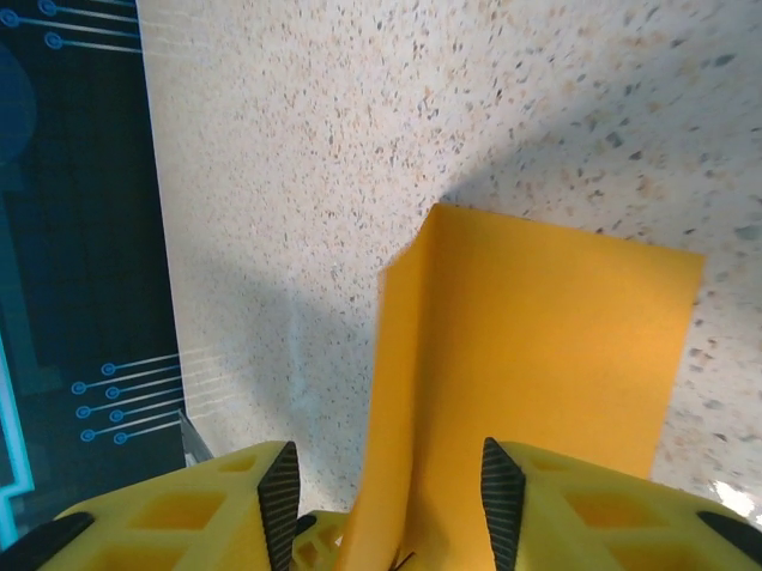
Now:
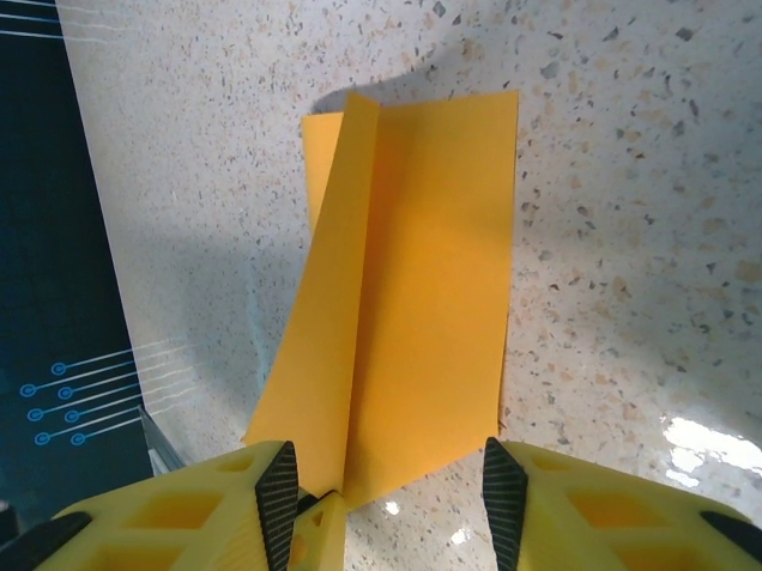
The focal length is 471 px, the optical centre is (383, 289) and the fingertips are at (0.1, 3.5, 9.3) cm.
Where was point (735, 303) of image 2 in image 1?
out of view
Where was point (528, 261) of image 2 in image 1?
[691, 404]
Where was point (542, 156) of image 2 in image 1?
[724, 310]
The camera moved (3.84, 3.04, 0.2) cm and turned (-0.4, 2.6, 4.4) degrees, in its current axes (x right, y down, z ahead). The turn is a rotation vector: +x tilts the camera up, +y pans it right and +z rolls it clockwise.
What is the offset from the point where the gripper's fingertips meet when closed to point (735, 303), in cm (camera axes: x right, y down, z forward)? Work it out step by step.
Same point in image 1: out of view, so can't triangulate
Depth ≈ 8.8 cm
Right of the camera = (x − centre x) × depth / focal length = (735 − 383) × 8.8 / 471 = 6.6 cm
Down from the camera = (y − centre y) × depth / focal length = (303 − 289) × 8.8 / 471 = 0.3 cm
Offset = (right, down, depth) − fingertips = (6.6, 0.3, 8.8) − (0.1, 3.5, 9.3) = (6.5, -3.2, -0.5) cm
If I closed now, would that point be between the fingertips? no
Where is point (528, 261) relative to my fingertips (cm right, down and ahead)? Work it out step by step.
Same point in image 1: (691, 404)
Lens distortion: small
With the camera's turn undone = (691, 404) rotated by (0.4, -2.6, -4.4) degrees = (668, 375)
Shift in x = 668 − 528 = 140 px
Pixels from centre = 668 − 383 = 285 px
Depth = (focal length × move right − pixels from centre × move ahead) / shift = (471 × 3.84 − 285 × 0.2) / 140 = (1808.64 − 57) / 140 = 1751.64 / 140 = 12.5 cm
Right of the camera = (x − centre x) × depth / focal length = (528 − 383) × 12.5 / 471 = 3.8 cm
Down from the camera = (y − centre y) × depth / focal length = (261 − 289) × 12.5 / 471 = -0.7 cm
Offset = (right, down, depth) − fingertips = (3.8, -0.7, 12.5) − (0.1, 3.5, 9.3) = (3.7, -4.2, 3.2) cm
If I closed now, would that point be between the fingertips? no
